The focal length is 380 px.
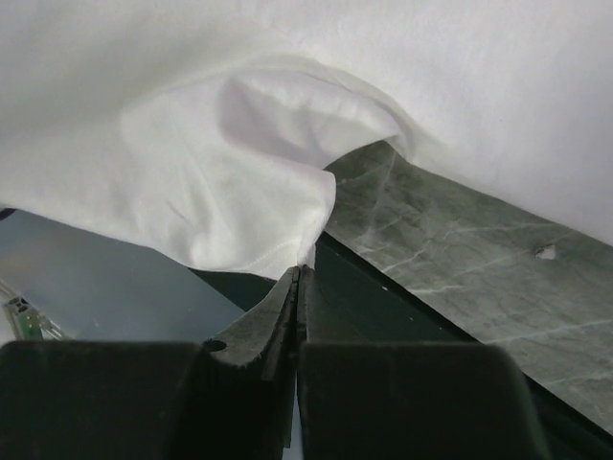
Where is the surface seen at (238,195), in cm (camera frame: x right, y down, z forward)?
(-3.6, -1.6, 17.8)

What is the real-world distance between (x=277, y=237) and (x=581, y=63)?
13.9 cm

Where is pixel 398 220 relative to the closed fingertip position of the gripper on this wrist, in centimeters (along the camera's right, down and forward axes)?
(5.3, -2.2, 6.2)

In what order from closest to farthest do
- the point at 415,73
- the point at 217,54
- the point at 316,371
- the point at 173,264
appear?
1. the point at 316,371
2. the point at 415,73
3. the point at 217,54
4. the point at 173,264

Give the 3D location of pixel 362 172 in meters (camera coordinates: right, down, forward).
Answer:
(0.026, -0.031, 0.206)

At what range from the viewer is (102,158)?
0.208 m

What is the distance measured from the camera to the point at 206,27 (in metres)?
0.191

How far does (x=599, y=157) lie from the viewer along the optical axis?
15.1 cm

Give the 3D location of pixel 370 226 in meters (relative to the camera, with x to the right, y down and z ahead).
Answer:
(0.033, -0.001, 0.222)

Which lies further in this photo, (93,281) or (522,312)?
(93,281)

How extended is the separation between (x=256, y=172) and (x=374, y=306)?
0.131 metres

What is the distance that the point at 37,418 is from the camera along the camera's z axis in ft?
0.098

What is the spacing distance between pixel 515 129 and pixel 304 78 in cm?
9.7

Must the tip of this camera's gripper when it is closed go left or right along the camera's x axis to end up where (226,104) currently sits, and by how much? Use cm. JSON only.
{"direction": "left", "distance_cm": 3.6}

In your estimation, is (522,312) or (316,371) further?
(522,312)

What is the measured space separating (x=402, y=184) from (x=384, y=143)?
0.024 metres

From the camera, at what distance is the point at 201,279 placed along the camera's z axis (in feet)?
1.094

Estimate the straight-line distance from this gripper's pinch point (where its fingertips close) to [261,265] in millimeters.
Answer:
41

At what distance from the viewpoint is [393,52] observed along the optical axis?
166 millimetres

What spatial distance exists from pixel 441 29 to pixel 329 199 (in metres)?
0.084

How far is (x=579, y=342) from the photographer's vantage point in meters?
0.198

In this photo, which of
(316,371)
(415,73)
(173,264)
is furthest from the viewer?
(173,264)

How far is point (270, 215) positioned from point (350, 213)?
2.57 inches

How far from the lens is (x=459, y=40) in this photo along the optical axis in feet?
0.501

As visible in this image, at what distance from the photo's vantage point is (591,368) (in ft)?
0.665

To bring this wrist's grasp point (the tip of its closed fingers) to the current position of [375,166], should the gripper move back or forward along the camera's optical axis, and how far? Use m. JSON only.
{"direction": "forward", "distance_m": 0.051}

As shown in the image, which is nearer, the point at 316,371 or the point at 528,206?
the point at 316,371
